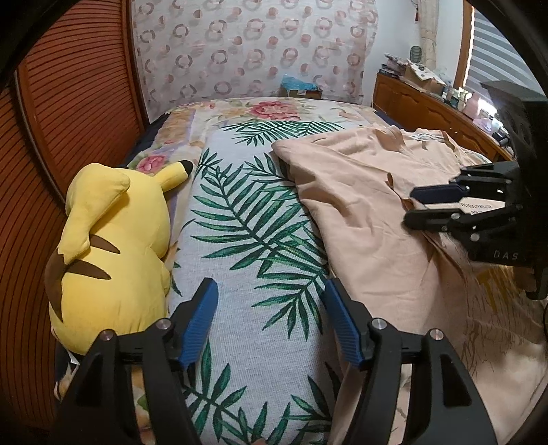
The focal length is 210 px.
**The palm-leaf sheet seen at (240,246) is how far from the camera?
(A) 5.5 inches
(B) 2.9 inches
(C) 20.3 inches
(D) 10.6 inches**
(A)

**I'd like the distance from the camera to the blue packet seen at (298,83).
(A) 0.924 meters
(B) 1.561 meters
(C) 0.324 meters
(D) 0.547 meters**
(B)

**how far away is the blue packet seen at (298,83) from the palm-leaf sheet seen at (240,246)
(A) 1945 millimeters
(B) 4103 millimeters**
(A)

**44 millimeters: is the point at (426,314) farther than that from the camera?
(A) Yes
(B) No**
(A)

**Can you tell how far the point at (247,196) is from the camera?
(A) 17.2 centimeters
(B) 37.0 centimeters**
(A)

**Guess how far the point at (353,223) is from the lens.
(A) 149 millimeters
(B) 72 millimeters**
(A)

